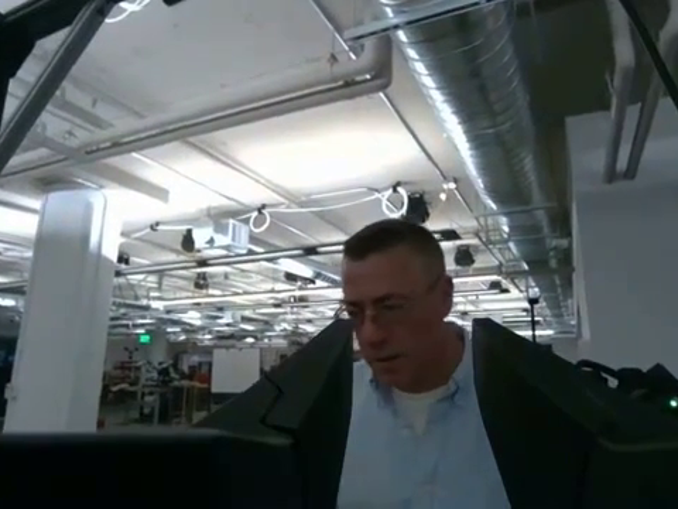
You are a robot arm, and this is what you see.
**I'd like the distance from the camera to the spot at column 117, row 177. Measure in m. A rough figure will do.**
Maybe 4.19 m.

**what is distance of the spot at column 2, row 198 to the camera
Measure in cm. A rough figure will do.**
446 cm, roughly.

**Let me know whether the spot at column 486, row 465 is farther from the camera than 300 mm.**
yes

